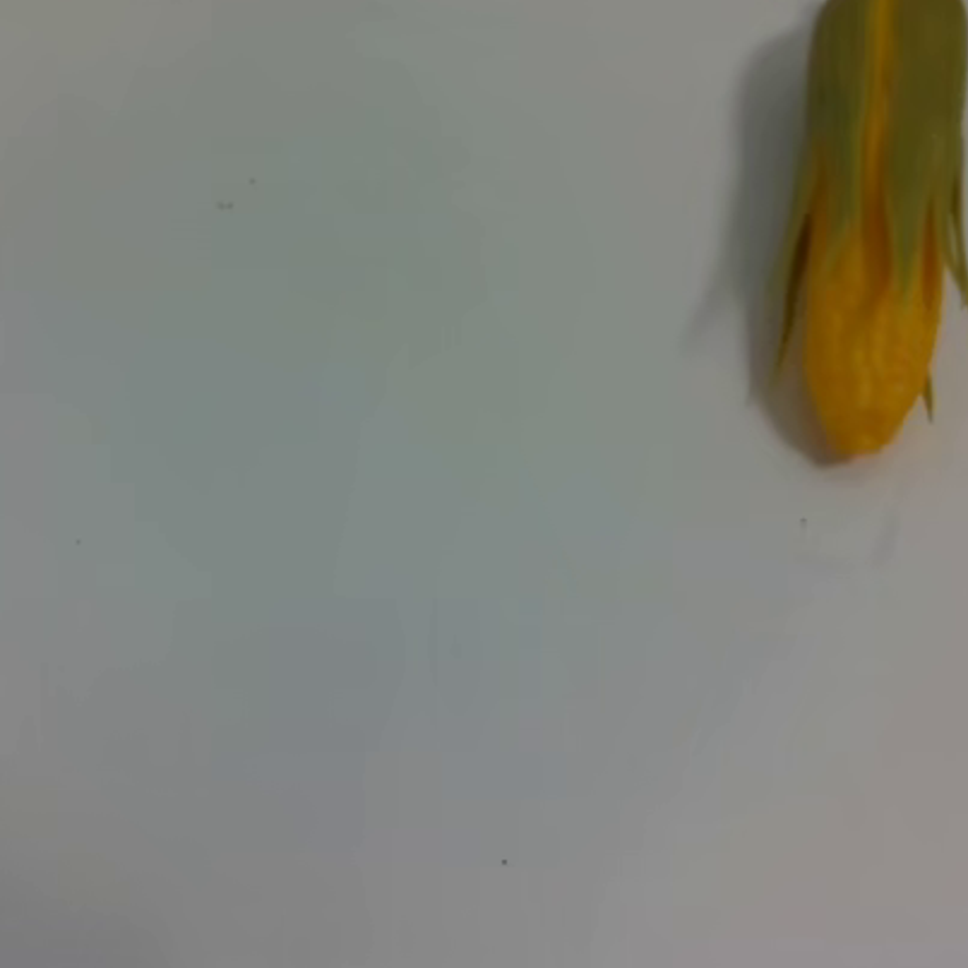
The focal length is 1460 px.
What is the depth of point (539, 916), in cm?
30.6
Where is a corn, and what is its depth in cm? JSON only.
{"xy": [875, 231], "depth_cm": 37.2}
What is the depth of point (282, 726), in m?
0.342
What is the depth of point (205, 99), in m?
0.496
